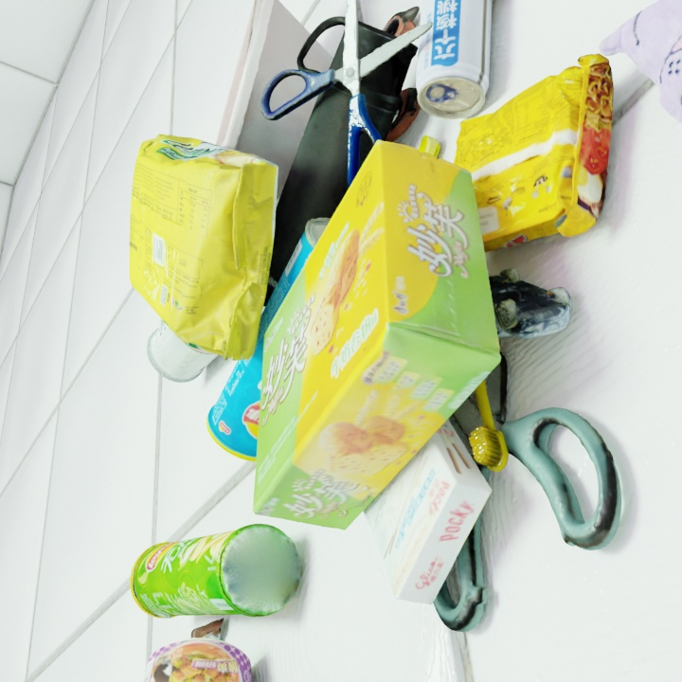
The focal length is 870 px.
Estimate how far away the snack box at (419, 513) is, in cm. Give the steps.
Opposite edges: (448, 422), (399, 598)
Actual size ≈ 11.8 cm
Size in the image = √((448 - 399)² + (598 - 422)²) = 183 px
Depth = focal length · actual size / size in the image = 870 · 11.8 / 183 = 56.1 cm
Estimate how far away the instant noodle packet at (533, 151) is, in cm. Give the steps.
Opposite edges: (581, 57), (581, 234)
Actual size ≈ 11.1 cm
Size in the image = 234 - 57 = 177 px
Depth = focal length · actual size / size in the image = 870 · 11.1 / 177 = 54.6 cm
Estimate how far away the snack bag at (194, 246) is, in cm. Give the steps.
Opposite edges: (205, 141), (207, 352)
Actual size ≈ 17.8 cm
Size in the image = √((207 - 205)² + (352 - 141)²) = 211 px
Depth = focal length · actual size / size in the image = 870 · 17.8 / 211 = 73.4 cm
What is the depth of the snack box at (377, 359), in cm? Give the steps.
Opposite edges: (465, 170), (266, 516)
Actual size ≈ 25.5 cm
Size in the image = √((465 - 266)² + (516 - 170)²) = 399 px
Depth = focal length · actual size / size in the image = 870 · 25.5 / 399 = 55.6 cm
